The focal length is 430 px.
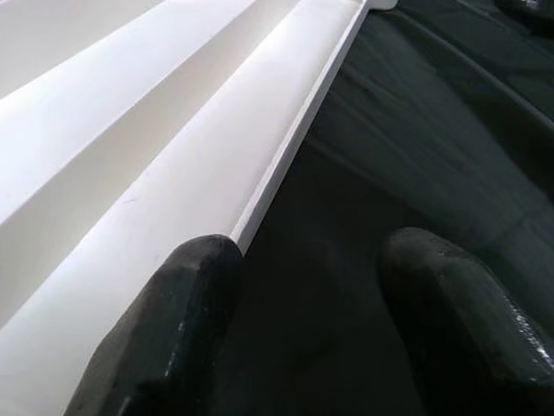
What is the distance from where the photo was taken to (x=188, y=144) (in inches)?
7.48

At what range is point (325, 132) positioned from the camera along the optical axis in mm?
219

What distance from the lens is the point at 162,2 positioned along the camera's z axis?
0.286 m

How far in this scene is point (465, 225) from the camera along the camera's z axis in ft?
0.656

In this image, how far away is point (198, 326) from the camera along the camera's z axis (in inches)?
2.49

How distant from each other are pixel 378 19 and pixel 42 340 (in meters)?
0.340

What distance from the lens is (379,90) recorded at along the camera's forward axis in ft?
0.887

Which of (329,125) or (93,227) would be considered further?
(329,125)

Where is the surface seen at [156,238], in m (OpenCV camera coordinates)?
(-0.043, 0.011, 0.149)

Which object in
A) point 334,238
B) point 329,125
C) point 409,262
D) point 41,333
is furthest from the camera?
point 329,125

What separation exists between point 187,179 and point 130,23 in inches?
5.45

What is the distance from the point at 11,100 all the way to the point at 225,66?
10.4 cm

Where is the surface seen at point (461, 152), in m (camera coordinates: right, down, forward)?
(0.107, -0.032, 0.246)

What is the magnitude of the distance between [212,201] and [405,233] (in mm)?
93

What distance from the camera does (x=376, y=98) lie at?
0.264 meters

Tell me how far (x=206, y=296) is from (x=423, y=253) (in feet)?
0.136

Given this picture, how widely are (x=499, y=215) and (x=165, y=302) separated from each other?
0.643 ft

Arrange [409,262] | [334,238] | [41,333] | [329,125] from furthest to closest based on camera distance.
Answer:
[329,125], [334,238], [41,333], [409,262]

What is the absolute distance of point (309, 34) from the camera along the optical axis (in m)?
0.285

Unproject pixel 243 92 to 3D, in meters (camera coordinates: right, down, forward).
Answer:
(-0.018, -0.061, 0.225)

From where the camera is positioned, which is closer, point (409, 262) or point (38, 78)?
point (409, 262)

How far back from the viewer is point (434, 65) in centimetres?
31.4
